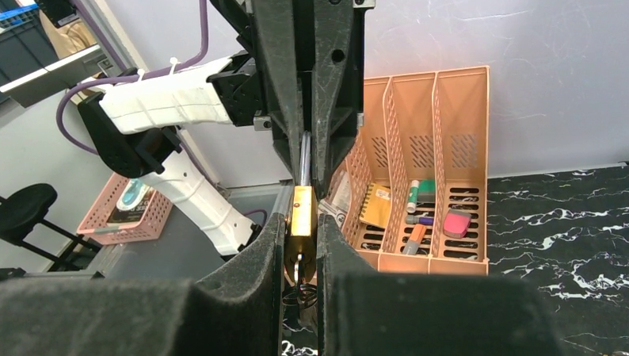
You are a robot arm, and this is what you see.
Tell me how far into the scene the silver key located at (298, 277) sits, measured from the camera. 12.3 cm
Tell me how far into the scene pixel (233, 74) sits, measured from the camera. 32.0 cm
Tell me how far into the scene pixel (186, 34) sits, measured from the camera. 69.6 cm
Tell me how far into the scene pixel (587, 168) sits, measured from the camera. 67.2 cm
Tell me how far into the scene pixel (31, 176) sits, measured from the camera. 207.1 cm
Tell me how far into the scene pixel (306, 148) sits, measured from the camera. 17.9 cm
